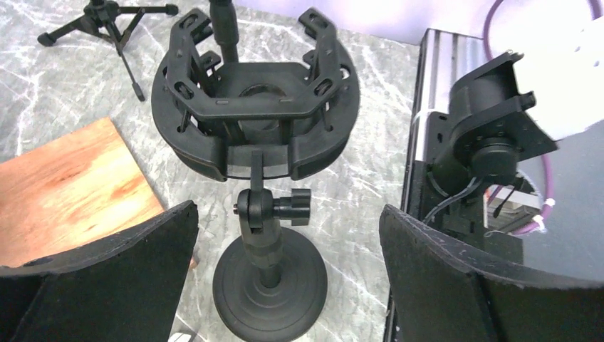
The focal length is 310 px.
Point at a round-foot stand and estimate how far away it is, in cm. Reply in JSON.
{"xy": [265, 313], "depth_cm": 27.3}
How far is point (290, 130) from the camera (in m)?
0.149
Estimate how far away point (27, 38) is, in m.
0.452
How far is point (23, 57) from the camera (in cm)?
43.3
